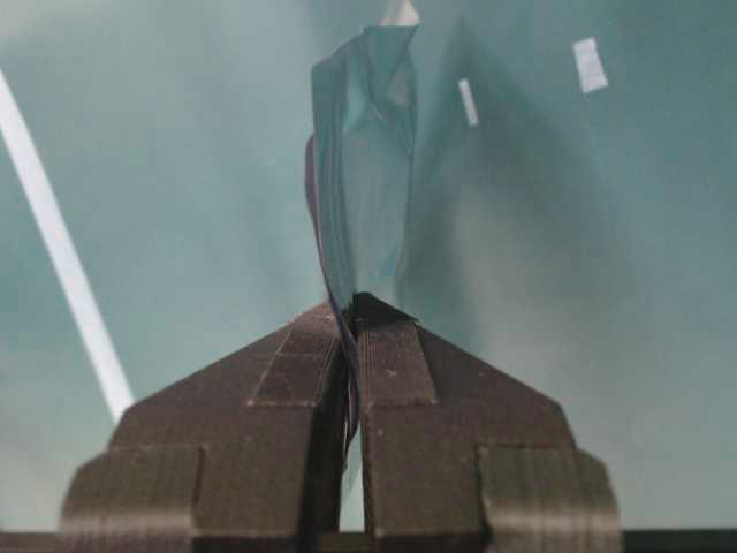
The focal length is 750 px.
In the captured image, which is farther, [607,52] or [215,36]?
[215,36]

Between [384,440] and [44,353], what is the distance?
33.8 cm

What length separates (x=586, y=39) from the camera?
0.275m

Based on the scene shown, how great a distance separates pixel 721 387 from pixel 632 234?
0.071 meters

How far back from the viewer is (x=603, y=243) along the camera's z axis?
0.959ft

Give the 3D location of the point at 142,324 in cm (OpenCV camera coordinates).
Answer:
(-10.7, 1.8, 36.0)

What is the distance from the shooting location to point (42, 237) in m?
0.363

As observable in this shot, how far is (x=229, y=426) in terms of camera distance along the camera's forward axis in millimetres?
86

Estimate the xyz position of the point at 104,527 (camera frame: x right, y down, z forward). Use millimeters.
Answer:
(-27, 25, 78)

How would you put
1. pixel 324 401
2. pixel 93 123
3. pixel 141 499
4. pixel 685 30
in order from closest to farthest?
1. pixel 141 499
2. pixel 324 401
3. pixel 685 30
4. pixel 93 123

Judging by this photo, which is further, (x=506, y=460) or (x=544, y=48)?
(x=544, y=48)

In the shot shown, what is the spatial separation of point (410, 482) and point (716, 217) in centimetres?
24.1

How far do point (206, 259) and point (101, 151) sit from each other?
0.069 meters

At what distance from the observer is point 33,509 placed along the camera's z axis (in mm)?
412

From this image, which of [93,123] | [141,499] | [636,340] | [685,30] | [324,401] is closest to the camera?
[141,499]

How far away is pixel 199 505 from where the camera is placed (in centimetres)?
7.8

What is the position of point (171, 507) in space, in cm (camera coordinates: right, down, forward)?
(-2.0, 2.3, 7.8)

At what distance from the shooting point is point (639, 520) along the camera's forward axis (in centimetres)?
31.8

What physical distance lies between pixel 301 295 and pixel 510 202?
0.101 m

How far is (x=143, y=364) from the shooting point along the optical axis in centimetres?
36.6

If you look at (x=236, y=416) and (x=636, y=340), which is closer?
(x=236, y=416)

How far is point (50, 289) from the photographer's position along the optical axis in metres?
0.369

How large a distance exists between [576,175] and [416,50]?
7.9 cm
